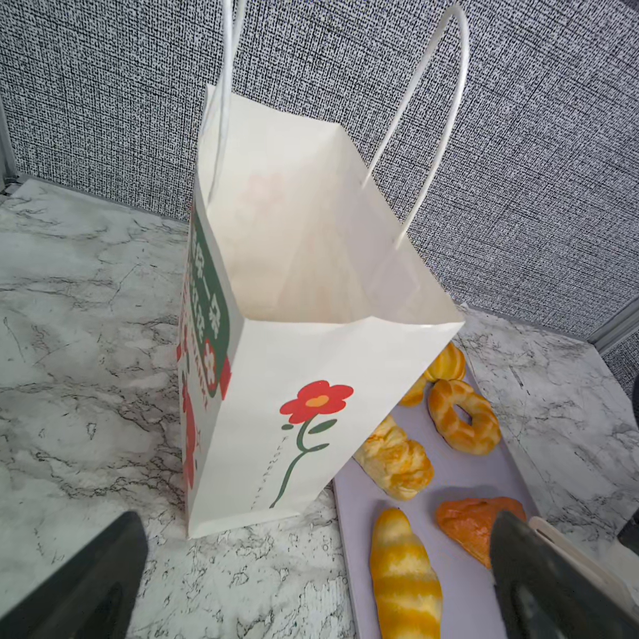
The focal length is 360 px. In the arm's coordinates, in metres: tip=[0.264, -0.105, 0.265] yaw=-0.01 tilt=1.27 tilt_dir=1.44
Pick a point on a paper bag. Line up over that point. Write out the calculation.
Paper bag: pixel (342, 353)
Where the gripper would land: below the image
Error right in the image ≈ 0.020 m
Error up in the image ≈ 0.073 m
Image right, in the arm's axes = (cos(yaw), sin(yaw)) = (cos(-0.01), sin(-0.01)) = (1.000, -0.010)
Image up, in the arm's axes = (-sin(yaw), cos(yaw)) = (0.010, 1.000)
Move = error right × image right + error up × image up = 0.020 × (1.000, -0.010) + 0.073 × (0.010, 1.000) = (0.021, 0.073) m
Target = tip + move = (0.264, -0.105) + (0.021, 0.073) = (0.285, -0.032) m
Distance to move = √(0.021² + 0.073²) = 0.076 m
Lined up before the move (within 0.02 m)? 0.076 ≥ 0.02, so no
